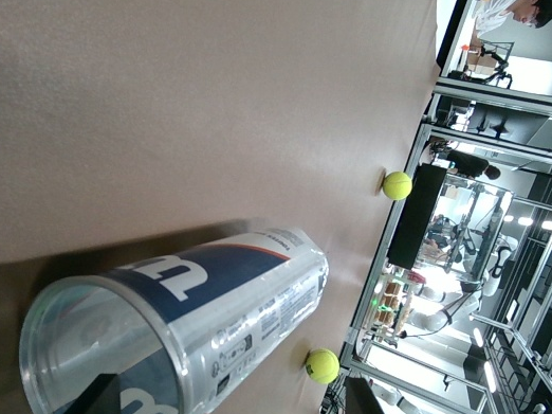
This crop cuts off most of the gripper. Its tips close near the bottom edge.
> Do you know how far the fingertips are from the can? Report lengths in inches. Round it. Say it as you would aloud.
Two inches
